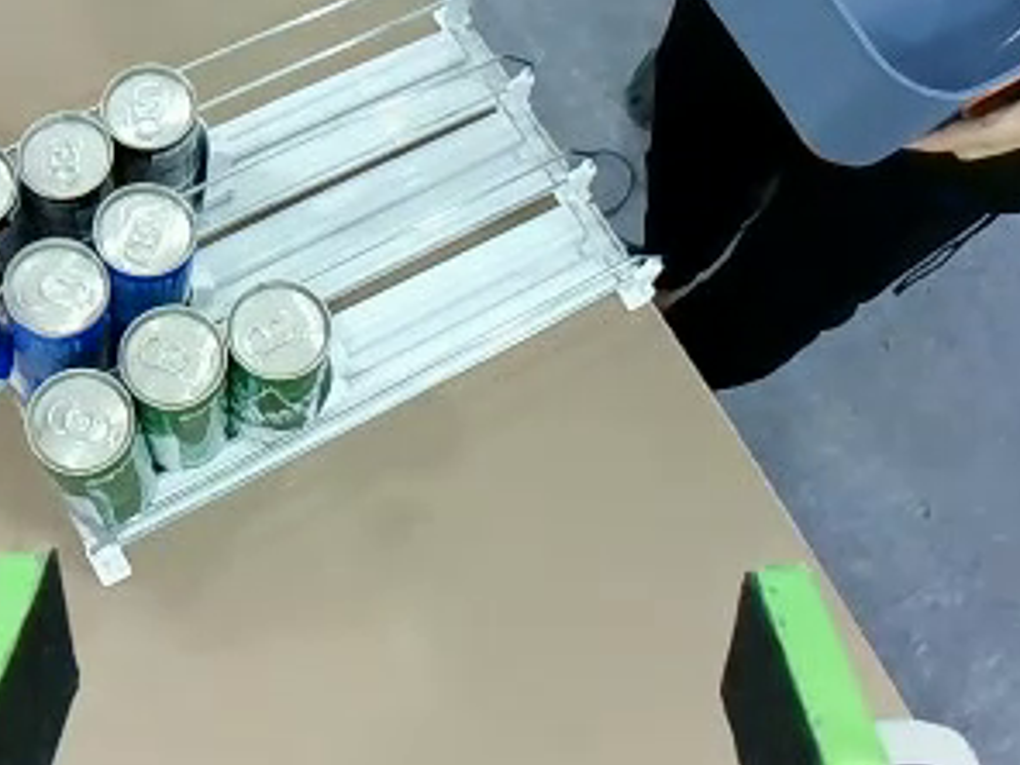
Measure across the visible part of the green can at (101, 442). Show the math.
Physical span ≈ 4.4 cm
Endpoints: (52, 473), (131, 425)
Span in the image = √((131 − 52)² + (473 − 425)²) = 92 px
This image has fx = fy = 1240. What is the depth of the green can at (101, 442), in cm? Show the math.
Depth = focal length × physical span ÷ span in the image = 1240 × 4.4 ÷ 92 = 59.3 cm
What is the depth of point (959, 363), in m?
1.79
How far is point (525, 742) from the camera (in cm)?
65.6
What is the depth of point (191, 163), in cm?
68.8
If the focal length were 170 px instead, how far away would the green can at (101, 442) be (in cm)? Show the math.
Depth = focal length × physical span ÷ span in the image = 170 × 4.4 ÷ 92 = 8.1 cm
